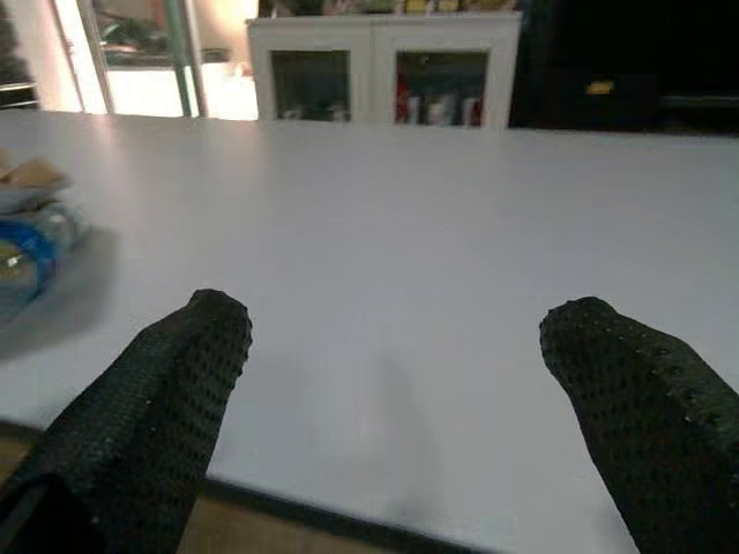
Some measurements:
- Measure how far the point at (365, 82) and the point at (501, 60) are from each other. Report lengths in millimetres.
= 348
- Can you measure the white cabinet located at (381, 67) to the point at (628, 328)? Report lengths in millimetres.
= 1236
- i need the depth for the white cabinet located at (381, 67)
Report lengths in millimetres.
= 1195
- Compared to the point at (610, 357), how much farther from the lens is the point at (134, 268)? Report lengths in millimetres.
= 229
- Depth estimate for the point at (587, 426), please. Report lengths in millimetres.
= 88
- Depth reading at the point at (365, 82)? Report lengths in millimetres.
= 1227
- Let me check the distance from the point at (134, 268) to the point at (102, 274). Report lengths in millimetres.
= 19
